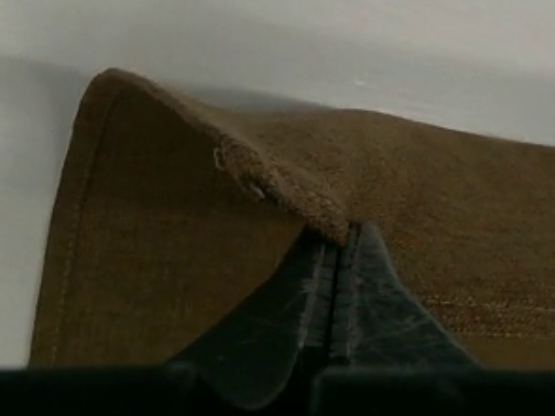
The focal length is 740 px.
(1) Looking at this photo, what's the depth of pixel (81, 89)? (in millimetres)
Solution: 260
(2) Find the distance between pixel (17, 328) and the camera. (in millimetres)
Solution: 265
(3) Please compare pixel (554, 2) and pixel (160, 89) and say which is nearer to the camera.
Solution: pixel (160, 89)
(4) 150 millimeters: is pixel (132, 8) farther than that from the camera? Return a boolean.
Solution: True
(5) Based on this photo, what's the distance between pixel (117, 383) and pixel (17, 328)? (in millimetres)
Solution: 245
